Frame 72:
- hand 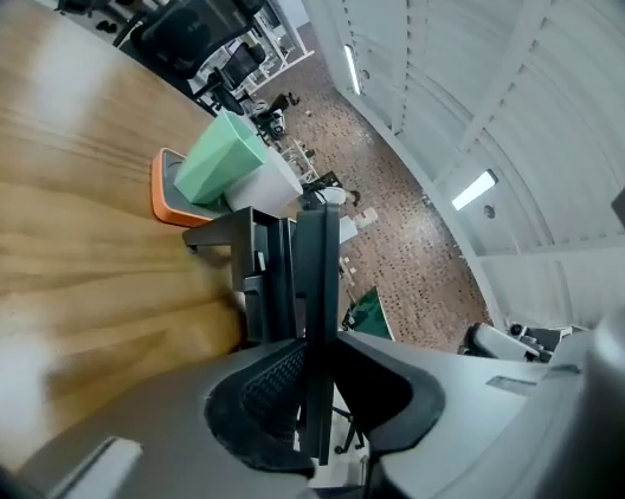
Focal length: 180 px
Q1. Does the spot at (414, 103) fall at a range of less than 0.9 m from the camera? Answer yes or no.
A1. no

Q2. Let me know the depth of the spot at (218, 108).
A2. 1.59 m

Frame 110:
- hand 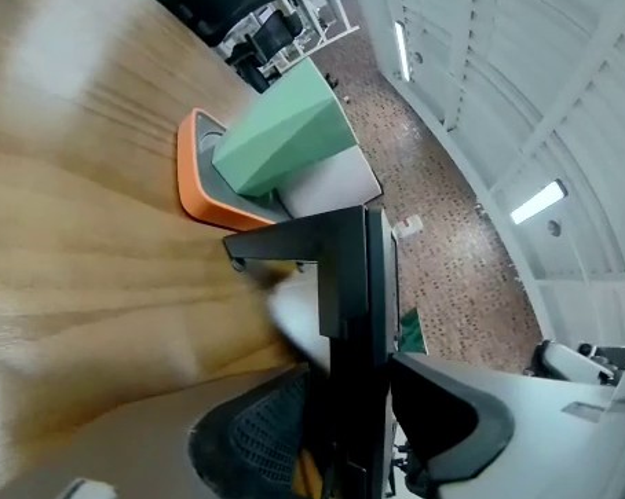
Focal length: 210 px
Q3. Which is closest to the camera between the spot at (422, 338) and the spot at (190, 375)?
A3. the spot at (190, 375)

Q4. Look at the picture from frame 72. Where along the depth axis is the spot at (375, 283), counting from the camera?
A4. 3.06 m

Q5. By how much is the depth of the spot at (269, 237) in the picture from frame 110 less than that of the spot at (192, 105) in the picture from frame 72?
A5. 0.15 m

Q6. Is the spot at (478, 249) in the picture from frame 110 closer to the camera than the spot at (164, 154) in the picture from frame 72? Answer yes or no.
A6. no

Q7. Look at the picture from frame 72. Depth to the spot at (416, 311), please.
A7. 2.80 m

